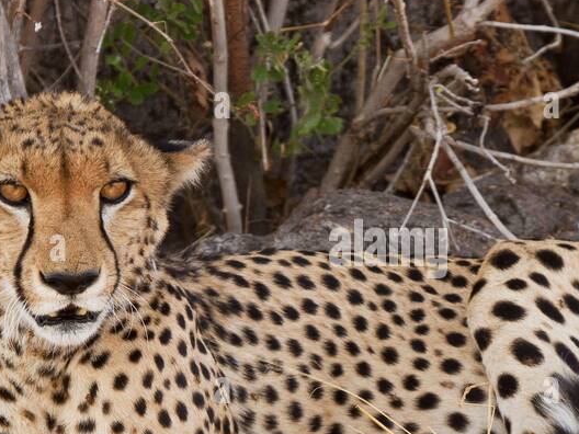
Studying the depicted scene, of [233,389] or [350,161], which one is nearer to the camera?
[233,389]

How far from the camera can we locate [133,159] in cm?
372

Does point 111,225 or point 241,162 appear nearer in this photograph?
point 111,225

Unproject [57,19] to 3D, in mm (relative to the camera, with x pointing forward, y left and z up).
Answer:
(5333, 747, 638)

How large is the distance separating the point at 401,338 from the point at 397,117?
1394mm

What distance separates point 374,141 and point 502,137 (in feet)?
1.95

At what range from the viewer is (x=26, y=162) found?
3.55 metres

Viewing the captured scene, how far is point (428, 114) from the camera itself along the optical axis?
16.4 ft

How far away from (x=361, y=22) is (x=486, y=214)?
897 mm

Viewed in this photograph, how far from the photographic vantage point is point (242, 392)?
4.09 metres

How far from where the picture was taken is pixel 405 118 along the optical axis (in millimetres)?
5452

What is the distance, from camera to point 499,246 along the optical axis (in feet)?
14.3

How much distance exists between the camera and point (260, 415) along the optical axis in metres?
4.09

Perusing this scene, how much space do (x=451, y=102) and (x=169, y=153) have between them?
1.70 m

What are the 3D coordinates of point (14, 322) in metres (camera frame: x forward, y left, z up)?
(3.58, 0.60, -0.23)

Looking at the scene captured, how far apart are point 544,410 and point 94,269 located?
1249 mm

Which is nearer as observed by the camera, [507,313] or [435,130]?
[507,313]

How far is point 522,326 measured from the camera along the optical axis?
164 inches

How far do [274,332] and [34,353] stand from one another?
79 cm

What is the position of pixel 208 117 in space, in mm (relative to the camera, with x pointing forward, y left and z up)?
(5492, 269, 332)

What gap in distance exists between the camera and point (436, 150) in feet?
15.5
